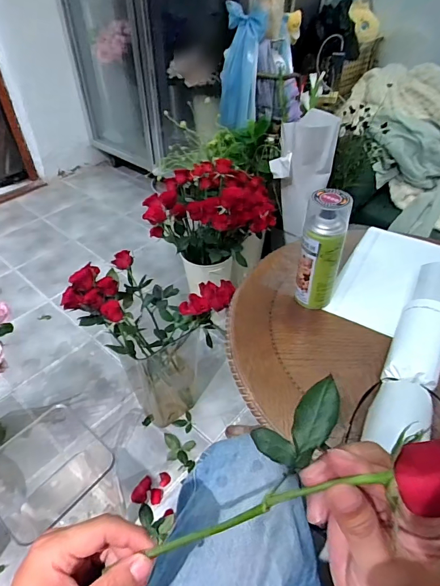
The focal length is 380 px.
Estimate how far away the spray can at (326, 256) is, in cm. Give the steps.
Opposite edges: (334, 189), (309, 309)
Actual size: about 20.0 cm
Size in the image = sqrt((334 - 309)^2 + (309 - 189)^2) = 123 px
Distance = focal length * actual size / size in the image = 380 * 20.0 / 123 = 61.8 cm
